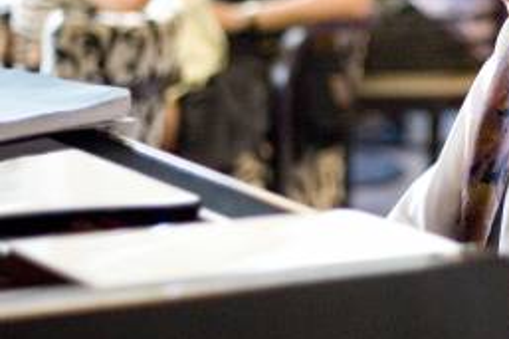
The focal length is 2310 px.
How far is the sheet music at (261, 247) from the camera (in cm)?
140.2
